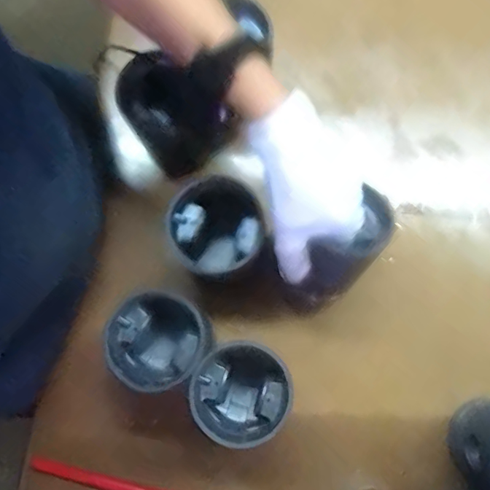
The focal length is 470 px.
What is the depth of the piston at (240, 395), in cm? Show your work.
Edges: (241, 341), (241, 449)
True span ≈ 10.7 cm
Apparent span = 449 − 341 = 108 px
Distance = focal length × true span ÷ apparent span = 470 × 10.7 ÷ 108 = 46.6 cm
